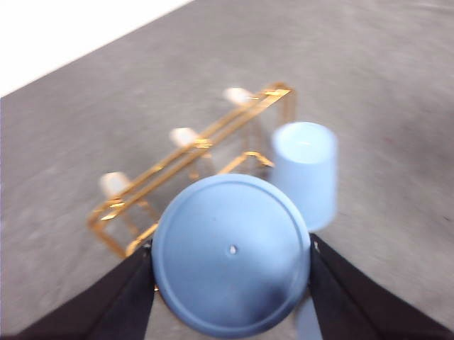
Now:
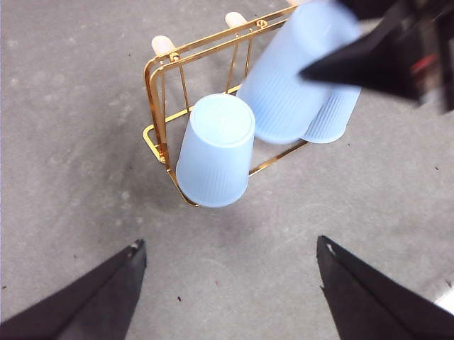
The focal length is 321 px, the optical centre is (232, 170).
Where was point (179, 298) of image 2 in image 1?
out of view
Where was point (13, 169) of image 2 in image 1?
[6, 321]
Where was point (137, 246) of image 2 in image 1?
on the gripper
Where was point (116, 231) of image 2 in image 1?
out of view
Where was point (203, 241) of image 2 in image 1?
out of view
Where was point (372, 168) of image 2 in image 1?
[375, 236]
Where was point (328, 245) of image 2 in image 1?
on the gripper
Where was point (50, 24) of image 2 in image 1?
[31, 158]
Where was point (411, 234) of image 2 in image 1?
[437, 307]
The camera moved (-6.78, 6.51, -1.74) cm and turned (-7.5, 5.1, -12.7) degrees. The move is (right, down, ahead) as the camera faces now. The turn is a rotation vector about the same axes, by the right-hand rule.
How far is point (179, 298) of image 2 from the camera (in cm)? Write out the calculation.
Match in image 1: out of view, so can't triangulate
Estimated depth ≈ 35.2 cm
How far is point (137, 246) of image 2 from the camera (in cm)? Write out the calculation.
Match in image 1: it moves with the camera, so can't triangulate
Estimated depth ≈ 11.6 cm
